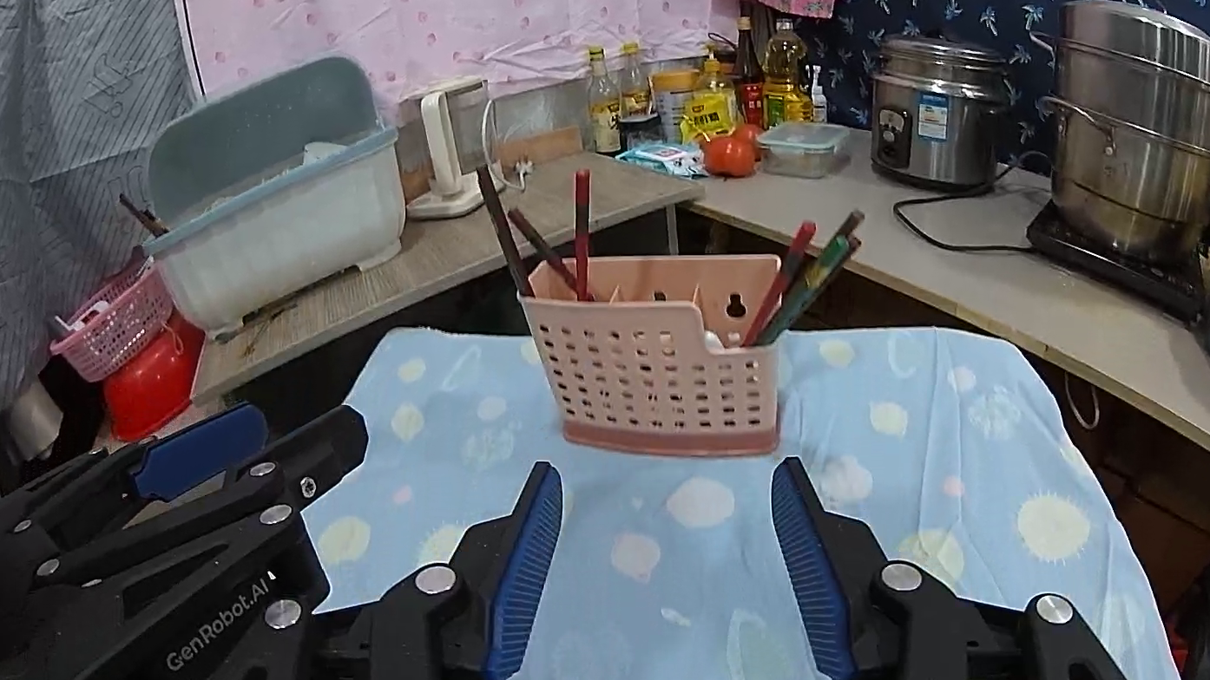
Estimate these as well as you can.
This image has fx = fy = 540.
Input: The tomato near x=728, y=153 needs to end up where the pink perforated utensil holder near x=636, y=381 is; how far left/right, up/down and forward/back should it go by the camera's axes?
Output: Left by 132 mm, down by 367 mm, back by 514 mm
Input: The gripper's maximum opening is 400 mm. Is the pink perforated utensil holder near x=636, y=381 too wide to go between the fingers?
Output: Nope
